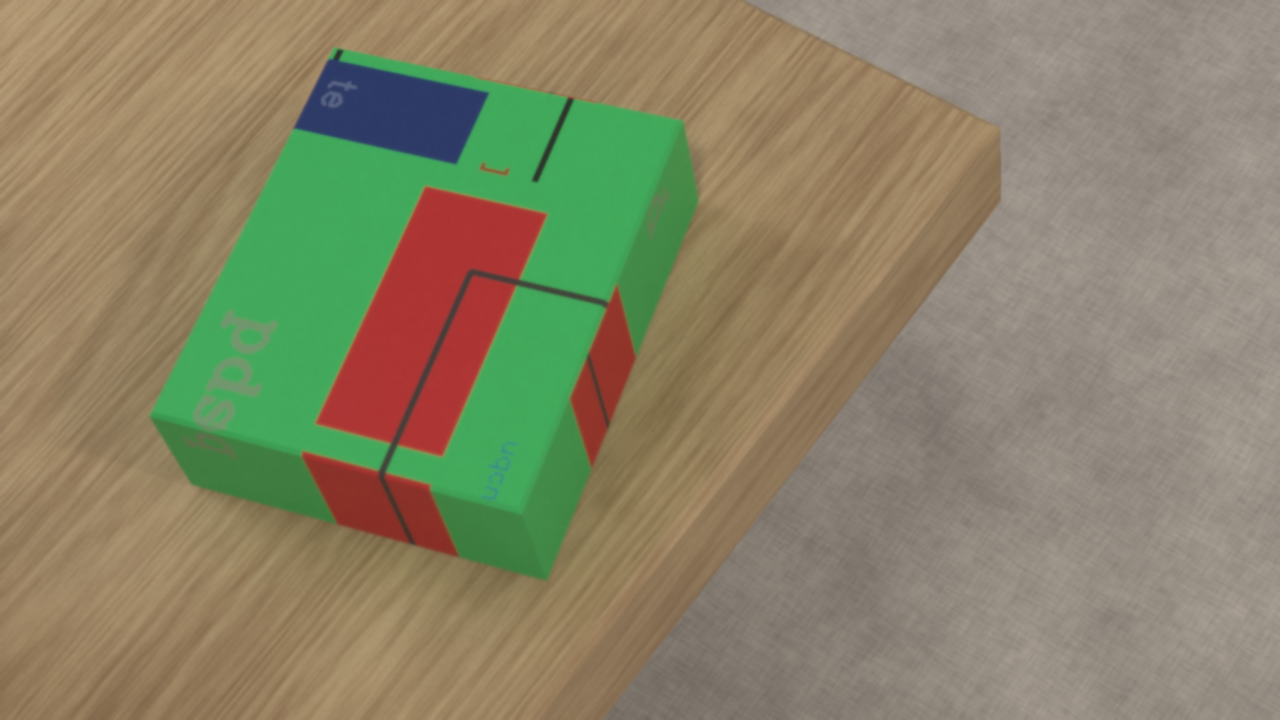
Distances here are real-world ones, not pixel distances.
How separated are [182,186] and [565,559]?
12.1cm

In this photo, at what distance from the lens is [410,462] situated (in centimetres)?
42.0

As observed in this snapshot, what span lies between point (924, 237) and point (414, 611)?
124 millimetres

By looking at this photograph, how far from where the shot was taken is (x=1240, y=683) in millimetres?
1377

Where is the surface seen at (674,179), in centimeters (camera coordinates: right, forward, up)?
(0.7, 45.4, 3.4)

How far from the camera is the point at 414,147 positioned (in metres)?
0.455

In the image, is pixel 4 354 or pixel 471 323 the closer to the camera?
pixel 471 323

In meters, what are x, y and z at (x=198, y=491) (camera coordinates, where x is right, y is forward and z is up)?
(-0.084, 0.456, -0.025)

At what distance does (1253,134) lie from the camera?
1566mm

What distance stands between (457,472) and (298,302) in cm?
4.9

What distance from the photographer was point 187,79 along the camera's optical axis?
0.507 meters

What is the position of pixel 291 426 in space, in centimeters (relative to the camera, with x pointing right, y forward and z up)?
(-6.2, 42.7, -1.2)

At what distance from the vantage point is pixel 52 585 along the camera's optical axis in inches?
17.69

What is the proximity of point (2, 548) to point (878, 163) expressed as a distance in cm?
18.4

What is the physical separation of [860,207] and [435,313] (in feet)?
0.293

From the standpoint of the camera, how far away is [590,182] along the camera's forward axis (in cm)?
44.5

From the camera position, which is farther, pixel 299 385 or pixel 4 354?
pixel 4 354

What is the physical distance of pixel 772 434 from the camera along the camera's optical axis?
0.453 meters

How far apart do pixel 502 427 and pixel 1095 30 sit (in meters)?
1.270

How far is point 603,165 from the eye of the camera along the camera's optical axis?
17.60 inches

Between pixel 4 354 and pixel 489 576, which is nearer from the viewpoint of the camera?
pixel 489 576
